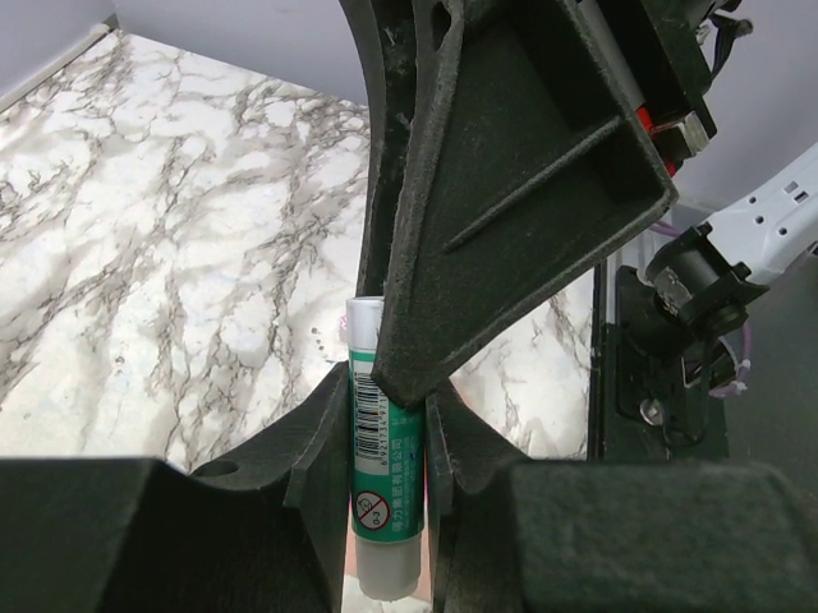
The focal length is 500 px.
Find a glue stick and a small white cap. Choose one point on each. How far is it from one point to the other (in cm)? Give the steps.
Glue stick: at (387, 431), depth ~ 12.0 cm
Small white cap: at (387, 565), depth ~ 12.4 cm
Offset across the image ~ 3.5 cm
Depth offset = 12.4 - 12.0 = 0.4 cm
Straight-line distance = sqrt(offset across the image**2 + depth offset**2) = sqrt(3.5**2 + 0.4**2) = 3.5 cm
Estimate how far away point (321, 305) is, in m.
0.495
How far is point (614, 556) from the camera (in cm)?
2.9
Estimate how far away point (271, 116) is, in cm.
65.0
